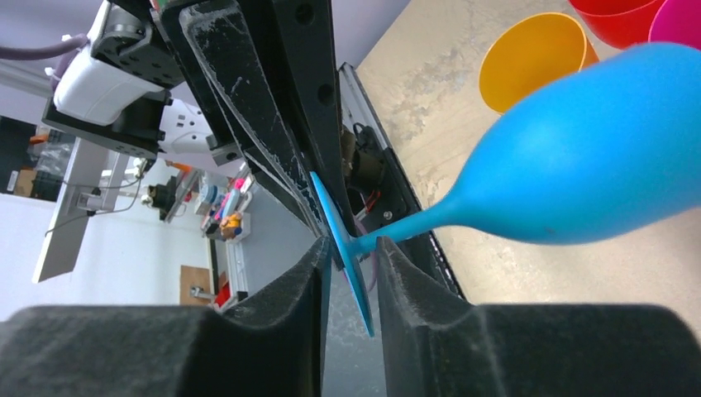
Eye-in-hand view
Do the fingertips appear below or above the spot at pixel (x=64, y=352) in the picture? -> Above
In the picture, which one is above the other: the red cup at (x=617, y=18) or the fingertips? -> The red cup at (x=617, y=18)
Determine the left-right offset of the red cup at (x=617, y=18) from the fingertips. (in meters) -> 0.176 meters right
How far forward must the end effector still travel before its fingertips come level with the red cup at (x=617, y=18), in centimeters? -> Approx. 16.4 centimeters
